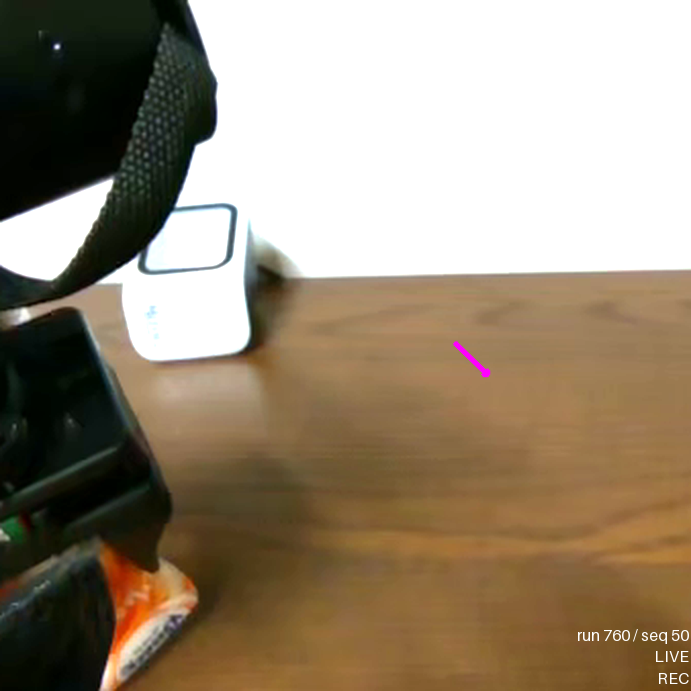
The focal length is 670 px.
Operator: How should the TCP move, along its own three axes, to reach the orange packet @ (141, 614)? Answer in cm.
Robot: left: 11.2, down: 11.8 and forward: 11.5
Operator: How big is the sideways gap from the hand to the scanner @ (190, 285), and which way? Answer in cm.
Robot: left: 17.5
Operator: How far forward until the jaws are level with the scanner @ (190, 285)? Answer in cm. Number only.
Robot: 37.2
